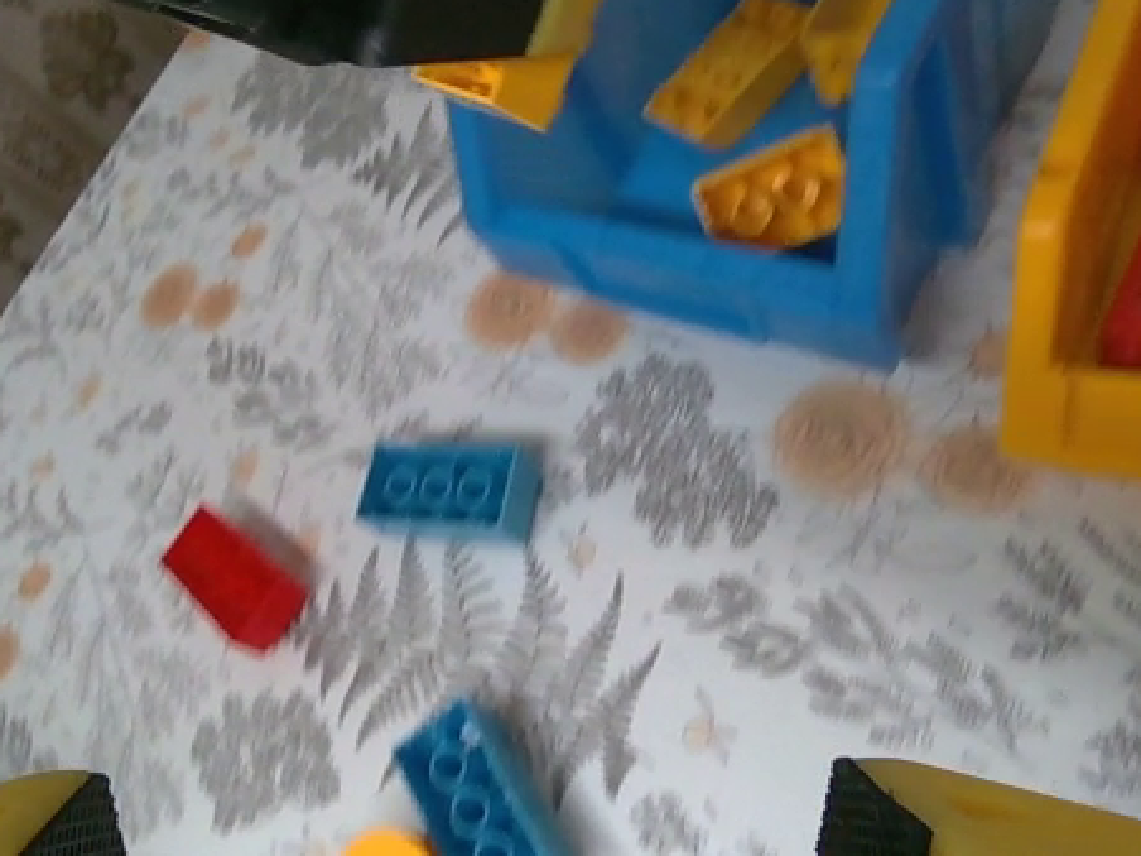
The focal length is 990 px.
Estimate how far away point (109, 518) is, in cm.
47.8
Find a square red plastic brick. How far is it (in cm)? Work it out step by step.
Position in the image: (236, 582)
Edge pixels: (207, 614), (260, 549)
Span in pixels = sqrt((260 - 207)^2 + (614 - 549)^2) = 84 px
Physical span: about 3.3 cm
Distance = focal length * physical span / span in pixels = 990 * 3.3 / 84 = 38.9 cm
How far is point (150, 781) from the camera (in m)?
0.398
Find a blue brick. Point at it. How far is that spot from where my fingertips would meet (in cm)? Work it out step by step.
Where the fingertips would meet: pixel (471, 811), depth: about 9.3 cm
Blue brick: pixel (506, 854), depth: about 29.6 cm
Ahead = object depth - fingertip depth = 29.6 - 9.3 = 20.3 cm
Right of the fingertips: about 1.3 cm
Down from the fingertips: about 9.1 cm
Straight-line distance = sqrt(ahead^2 + right^2 + down^2) = sqrt(20.3^2 + 1.3^2 + 9.1^2) = 22.3 cm
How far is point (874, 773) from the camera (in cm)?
8.5
